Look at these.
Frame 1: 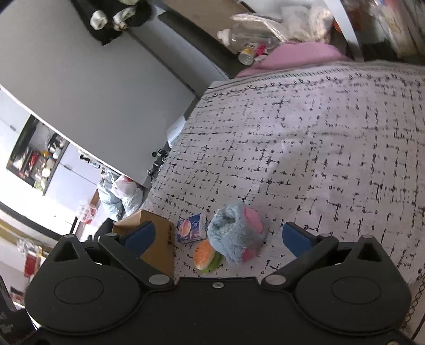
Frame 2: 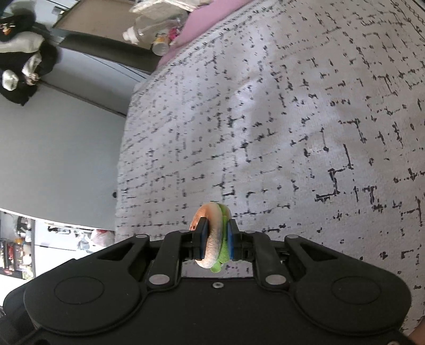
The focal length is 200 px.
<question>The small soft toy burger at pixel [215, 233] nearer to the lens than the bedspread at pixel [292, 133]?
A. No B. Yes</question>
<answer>B</answer>
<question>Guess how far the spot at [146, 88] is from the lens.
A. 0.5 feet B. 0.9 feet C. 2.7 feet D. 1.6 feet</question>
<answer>D</answer>
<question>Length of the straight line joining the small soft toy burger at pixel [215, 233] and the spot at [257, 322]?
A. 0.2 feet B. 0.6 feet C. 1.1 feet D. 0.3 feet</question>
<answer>D</answer>
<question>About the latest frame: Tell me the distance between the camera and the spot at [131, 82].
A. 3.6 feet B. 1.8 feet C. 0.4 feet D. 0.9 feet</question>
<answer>A</answer>
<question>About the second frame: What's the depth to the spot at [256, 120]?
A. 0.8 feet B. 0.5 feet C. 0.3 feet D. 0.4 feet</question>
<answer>A</answer>
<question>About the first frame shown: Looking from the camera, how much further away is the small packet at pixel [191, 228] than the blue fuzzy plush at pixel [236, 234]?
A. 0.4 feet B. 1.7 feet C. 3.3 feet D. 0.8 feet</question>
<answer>A</answer>
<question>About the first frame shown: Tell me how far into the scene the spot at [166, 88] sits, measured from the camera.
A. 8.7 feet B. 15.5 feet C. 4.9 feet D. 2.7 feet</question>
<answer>C</answer>
